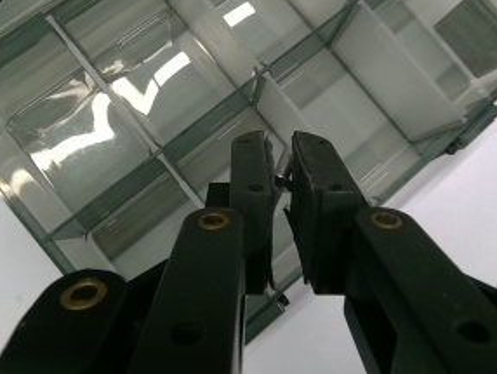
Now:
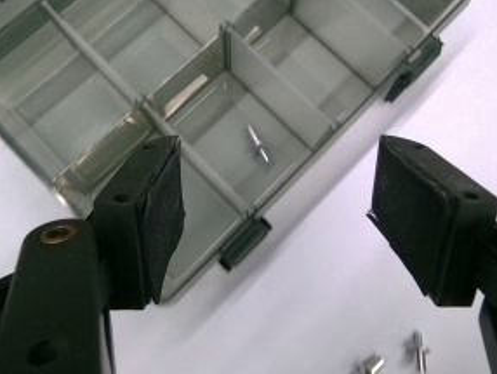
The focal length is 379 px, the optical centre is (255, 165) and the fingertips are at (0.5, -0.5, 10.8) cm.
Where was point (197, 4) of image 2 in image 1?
[228, 34]
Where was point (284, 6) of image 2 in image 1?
[324, 40]
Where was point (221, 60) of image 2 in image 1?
[249, 97]
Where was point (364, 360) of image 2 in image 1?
out of view
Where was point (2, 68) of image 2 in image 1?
out of view
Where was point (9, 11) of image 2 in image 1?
[6, 16]
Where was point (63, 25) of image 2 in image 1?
[68, 41]
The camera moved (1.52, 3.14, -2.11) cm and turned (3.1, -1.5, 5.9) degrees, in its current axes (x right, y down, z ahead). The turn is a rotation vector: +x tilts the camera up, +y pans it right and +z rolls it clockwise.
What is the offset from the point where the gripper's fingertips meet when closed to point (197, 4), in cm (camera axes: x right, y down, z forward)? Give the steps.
Same point in image 1: (228, 34)
Lens distortion: small
With the camera's turn undone = (228, 34) rotated by (-3.1, 1.5, -5.9) degrees = (226, 60)
Disparity in y = 60 − 4 = 56 px
Pixels from centre = 60 − 165 = -105 px
Depth = (focal length × move down − pixels from centre × move ahead) ÷ disparity = (379 × 3.14 − (-105) × (-2.11)) ÷ 56 = (1190.06 − 221.55) ÷ 56 = 968.51 ÷ 56 = 17.3 cm
Right of the camera = (x − centre x) × depth ÷ focal length = (197 − 255) × 17.3 ÷ 379 = -2.6 cm
Down from the camera = (y − centre y) × depth ÷ focal length = (4 − 165) × 17.3 ÷ 379 = -7.3 cm
From the fingertips = (right, down, depth) − fingertips = (-2.6, -7.3, 17.3) − (0.5, -0.5, 10.8) = (-3.1, -6.8, 6.5) cm
Between the fingers? no
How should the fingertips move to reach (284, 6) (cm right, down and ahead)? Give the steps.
Same point in image 1: (324, 40)
Lens distortion: small
With the camera's turn undone = (324, 40) rotated by (-3.1, 1.5, -5.9) degrees = (321, 55)
Disparity in y = 55 − 6 = 49 px
Pixels from centre = 55 − 165 = -110 px
Depth = (focal length × move down − pixels from centre × move ahead) ÷ disparity = (379 × 3.14 − (-110) × (-2.11)) ÷ 49 = (1190.06 − 232.1) ÷ 49 = 957.96 ÷ 49 = 19.6 cm
Right of the camera = (x − centre x) × depth ÷ focal length = (284 − 255) × 19.6 ÷ 379 = 1.5 cm
Down from the camera = (y − centre y) × depth ÷ focal length = (6 − 165) × 19.6 ÷ 379 = -8.2 cm
From the fingertips = (right, down, depth) − fingertips = (1.5, -8.2, 19.6) − (0.5, -0.5, 10.8) = (1.0, -7.7, 8.8) cm
Between the fingers? no
